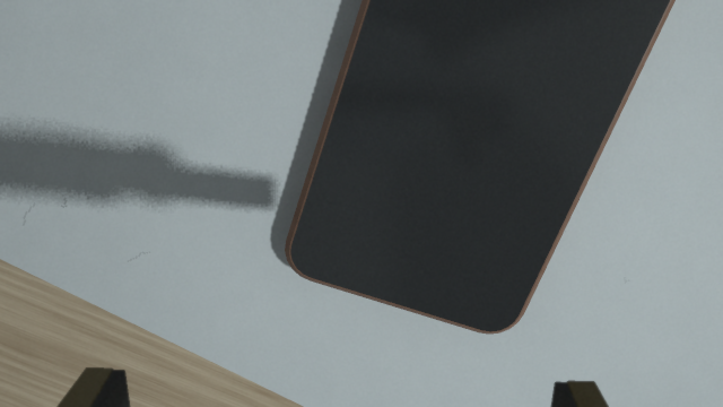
Taking the point at (364, 41) as the reference, the point at (645, 271) is farther away by 3.0 centimetres.
Measured point to point, the point at (584, 153) and the phone at pixel (463, 148) are 3.3 centimetres apart.
Depth comparison of the point at (584, 153) and the point at (541, 315): the farther is the point at (541, 315).
Between the point at (364, 372) and the phone at pixel (463, 148), the one more in the foreground is the phone at pixel (463, 148).
